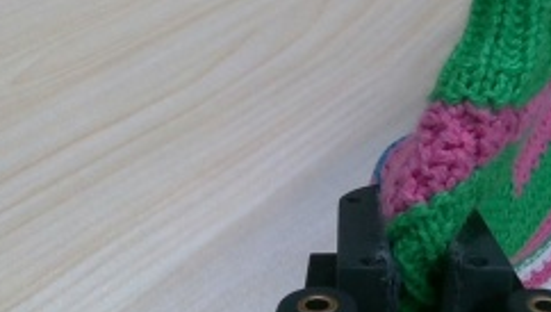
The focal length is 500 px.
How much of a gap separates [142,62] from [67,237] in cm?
9.9

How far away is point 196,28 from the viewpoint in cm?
27.8

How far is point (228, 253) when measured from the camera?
7.72 inches

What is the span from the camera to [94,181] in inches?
8.70

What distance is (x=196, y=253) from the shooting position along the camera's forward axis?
0.197 metres

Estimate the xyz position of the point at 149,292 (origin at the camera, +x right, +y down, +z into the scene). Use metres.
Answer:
(-0.046, 0.051, 0.189)

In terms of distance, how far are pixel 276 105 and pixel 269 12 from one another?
7.0 centimetres

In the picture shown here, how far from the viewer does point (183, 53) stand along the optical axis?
267mm

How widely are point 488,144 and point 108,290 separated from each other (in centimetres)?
15.6

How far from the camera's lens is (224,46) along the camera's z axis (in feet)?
0.881

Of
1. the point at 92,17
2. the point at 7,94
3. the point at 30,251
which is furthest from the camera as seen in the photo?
the point at 92,17

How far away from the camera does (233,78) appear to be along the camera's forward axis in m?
0.255

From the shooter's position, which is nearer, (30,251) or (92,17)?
(30,251)

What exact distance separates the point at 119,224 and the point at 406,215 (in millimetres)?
150

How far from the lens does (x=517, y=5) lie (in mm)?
73

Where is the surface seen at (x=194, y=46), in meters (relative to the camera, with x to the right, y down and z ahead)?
(-0.040, -0.055, 0.269)

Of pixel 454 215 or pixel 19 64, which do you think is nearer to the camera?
pixel 454 215

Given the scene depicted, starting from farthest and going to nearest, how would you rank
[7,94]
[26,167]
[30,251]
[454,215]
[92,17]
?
1. [92,17]
2. [7,94]
3. [26,167]
4. [30,251]
5. [454,215]

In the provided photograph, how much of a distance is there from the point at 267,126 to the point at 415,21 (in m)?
0.111

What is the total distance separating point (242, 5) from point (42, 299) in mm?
180

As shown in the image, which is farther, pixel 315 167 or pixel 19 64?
pixel 19 64

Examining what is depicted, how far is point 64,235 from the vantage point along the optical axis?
0.206 meters

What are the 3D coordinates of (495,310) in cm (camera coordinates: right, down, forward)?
(3.4, 2.4, 7.0)
